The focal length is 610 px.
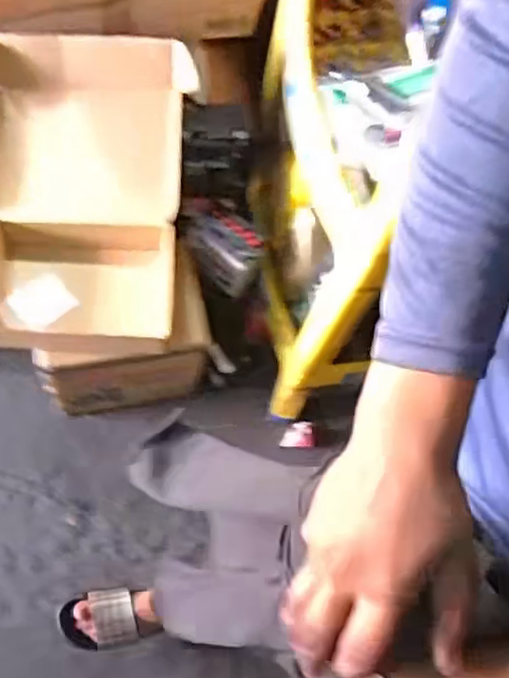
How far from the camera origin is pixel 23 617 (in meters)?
1.058

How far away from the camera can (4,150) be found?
1.041 metres

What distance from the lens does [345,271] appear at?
37.13 inches

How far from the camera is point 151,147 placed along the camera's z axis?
1089 millimetres

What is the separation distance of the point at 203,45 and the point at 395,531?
1.032 meters

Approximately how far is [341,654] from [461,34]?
31.5 centimetres

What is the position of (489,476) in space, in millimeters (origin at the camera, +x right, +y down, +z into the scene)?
(160, 103, 447)

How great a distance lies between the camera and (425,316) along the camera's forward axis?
0.343 m

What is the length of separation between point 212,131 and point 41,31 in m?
0.302

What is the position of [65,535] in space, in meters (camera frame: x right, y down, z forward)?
(-0.390, 0.408, 1.150)

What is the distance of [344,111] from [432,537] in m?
0.688

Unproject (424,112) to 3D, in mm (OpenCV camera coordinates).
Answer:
(188, -248, 849)

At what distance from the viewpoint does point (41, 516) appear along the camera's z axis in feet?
3.767

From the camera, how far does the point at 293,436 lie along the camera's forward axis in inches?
51.37

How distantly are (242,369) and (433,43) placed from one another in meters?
0.645

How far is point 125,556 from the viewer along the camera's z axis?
44.74 inches

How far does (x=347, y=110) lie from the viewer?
0.894m

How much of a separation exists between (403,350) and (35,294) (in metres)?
0.854
